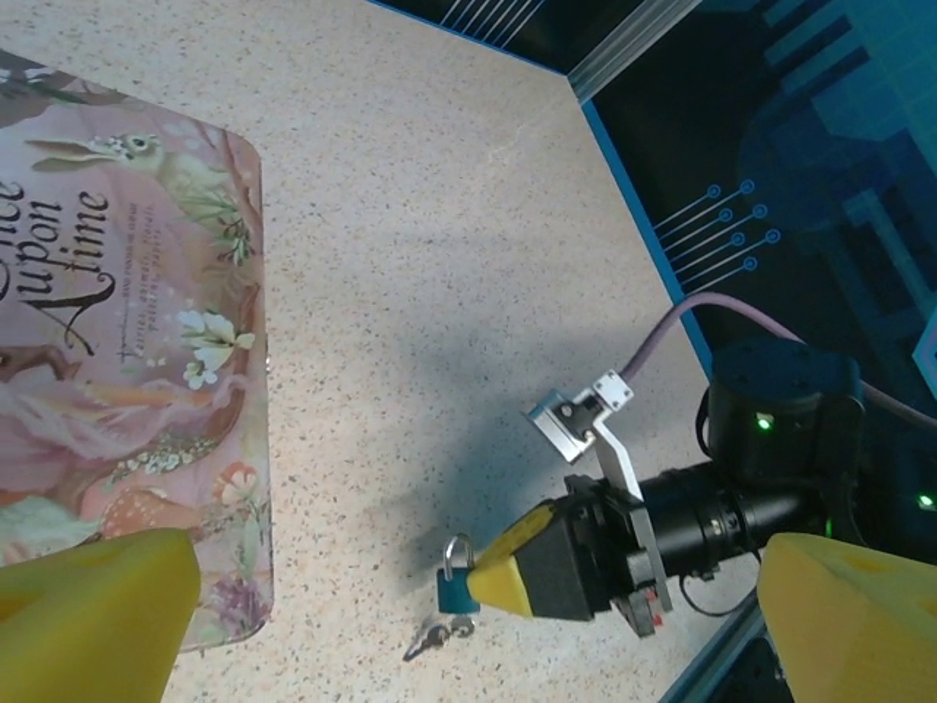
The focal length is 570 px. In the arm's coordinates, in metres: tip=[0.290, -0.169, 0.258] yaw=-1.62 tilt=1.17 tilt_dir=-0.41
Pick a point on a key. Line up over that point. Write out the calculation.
Key: at (435, 634)
Going straight down, the gripper lands at: (129, 650)
Offset right in the image ≈ 0.168 m
Offset up in the image ≈ 0.019 m
Image right, in the arm's axes = (cos(yaw), sin(yaw)) = (cos(-1.62), sin(-1.62)) = (-0.049, -0.999)
Image up, in the arm's axes = (-sin(yaw), cos(yaw)) = (0.999, -0.049)
Move = offset right * image right + offset up * image up = 0.168 * (-0.049, -0.999) + 0.019 * (0.999, -0.049) = (0.011, -0.169) m
New position = tip + move = (0.290, -0.169) + (0.011, -0.169) = (0.301, -0.338) m
Distance to move = sqrt(0.011^2 + (-0.169)^2) = 0.169 m
Lined up already (within 0.02 m)? 0.169 >= 0.02, so no
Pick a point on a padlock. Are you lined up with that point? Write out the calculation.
Padlock: at (457, 590)
Going straight down, the gripper lands at: (129, 650)
Offset right in the image ≈ 0.155 m
Offset up in the image ≈ 0.039 m
Image right, in the arm's axes = (cos(yaw), sin(yaw)) = (cos(-1.62), sin(-1.62)) = (-0.049, -0.999)
Image up, in the arm's axes = (-sin(yaw), cos(yaw)) = (0.999, -0.049)
Move = offset right * image right + offset up * image up = 0.155 * (-0.049, -0.999) + 0.039 * (0.999, -0.049) = (0.031, -0.157) m
New position = tip + move = (0.290, -0.169) + (0.031, -0.157) = (0.321, -0.326) m
Distance to move = sqrt(0.031^2 + (-0.157)^2) = 0.160 m
Lined up (within 0.02 m)? 0.160 >= 0.02, so no
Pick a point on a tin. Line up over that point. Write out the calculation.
Tin: at (119, 324)
Going straight down, the gripper lands at: (129, 650)
Offset right in the image ≈ -0.054 m
Offset up in the image ≈ 0.108 m
Image right, in the arm's axes = (cos(yaw), sin(yaw)) = (cos(-1.62), sin(-1.62)) = (-0.049, -0.999)
Image up, in the arm's axes = (-sin(yaw), cos(yaw)) = (0.999, -0.049)
Move = offset right * image right + offset up * image up = -0.054 * (-0.049, -0.999) + 0.108 * (0.999, -0.049) = (0.111, 0.049) m
New position = tip + move = (0.290, -0.169) + (0.111, 0.049) = (0.401, -0.120) m
Distance to move = sqrt(0.111^2 + 0.049^2) = 0.121 m
Lined up already (within 0.02 m)? 0.121 >= 0.02, so no
